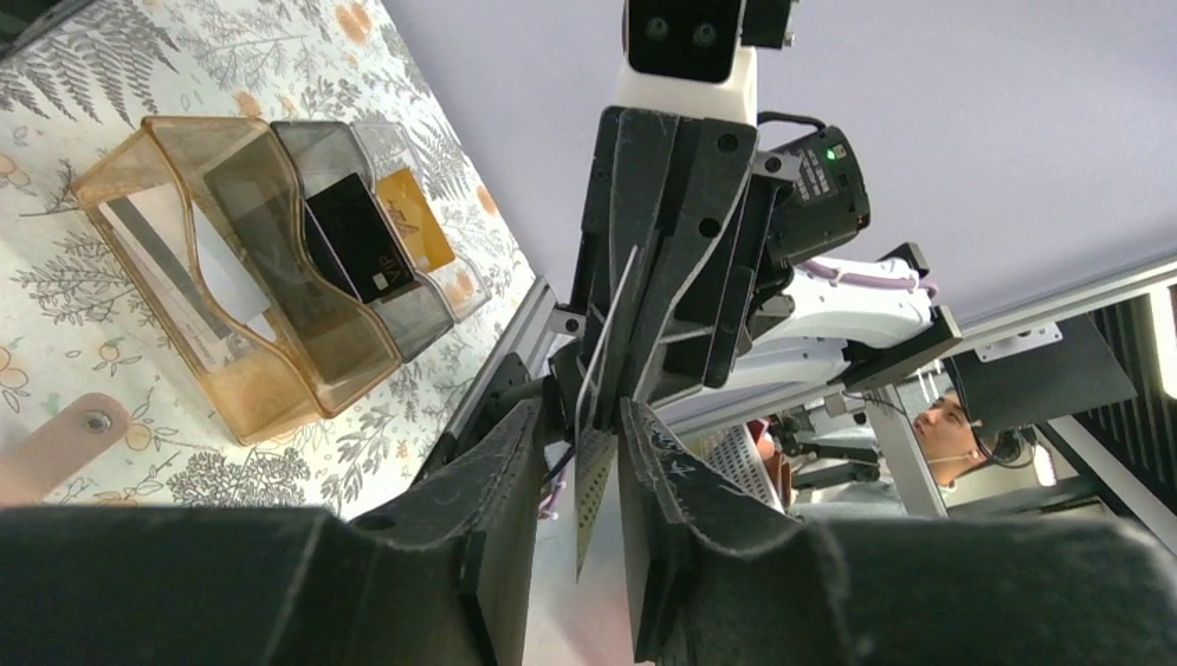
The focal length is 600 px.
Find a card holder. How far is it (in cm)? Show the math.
Pixel: (201, 249)
Edges: (160, 320), (304, 224)
Span in pixels = sqrt((304 - 160)^2 + (320 - 224)^2) = 173 px
Real span ≈ 9.2 cm
Depth = focal length * real span / span in pixels = 600 * 9.2 / 173 = 31.9 cm
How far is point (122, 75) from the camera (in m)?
0.338
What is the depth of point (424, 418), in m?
0.478
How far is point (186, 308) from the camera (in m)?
0.316
